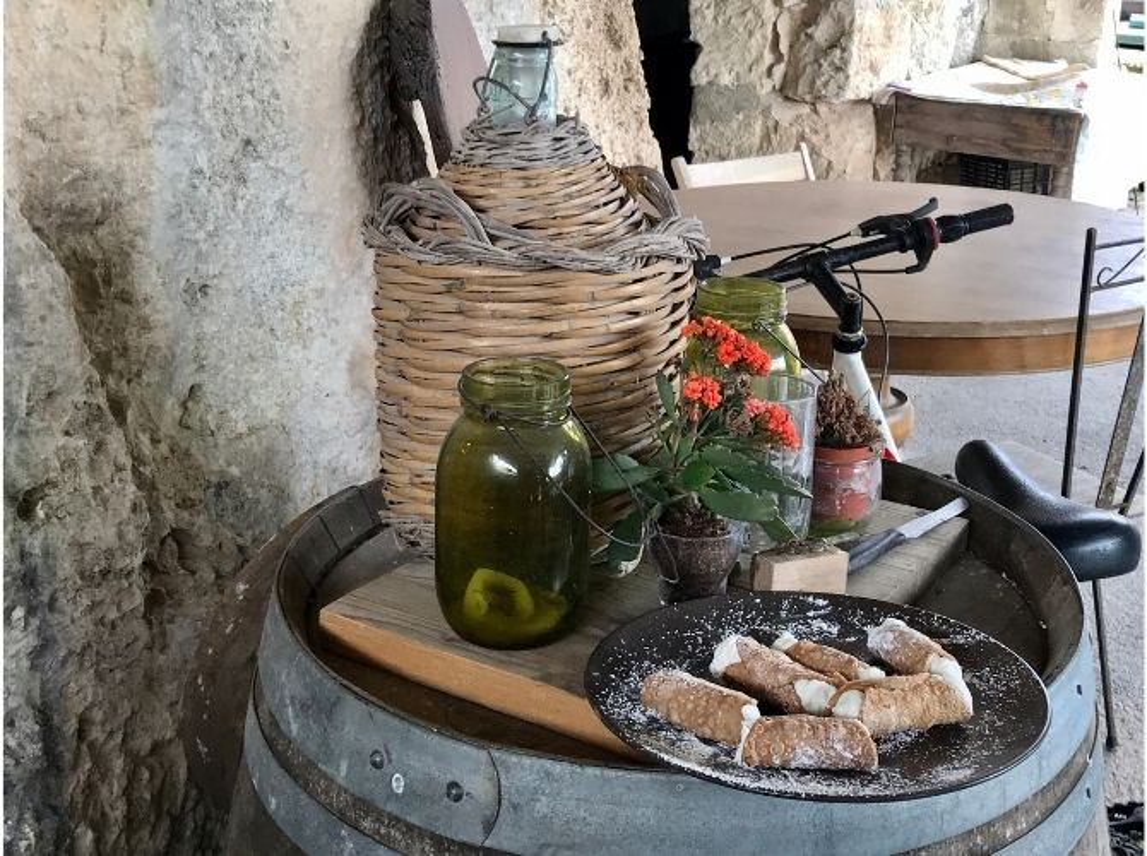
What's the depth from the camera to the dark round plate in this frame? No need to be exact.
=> approx. 1.4 metres
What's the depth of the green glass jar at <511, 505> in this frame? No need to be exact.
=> approx. 1.4 metres
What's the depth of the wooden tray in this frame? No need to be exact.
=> approx. 1.4 metres
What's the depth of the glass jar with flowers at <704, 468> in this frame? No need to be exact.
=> approx. 1.4 metres
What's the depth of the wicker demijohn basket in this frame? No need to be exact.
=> approx. 1.5 metres
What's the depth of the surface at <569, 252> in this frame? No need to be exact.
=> approx. 1.4 metres
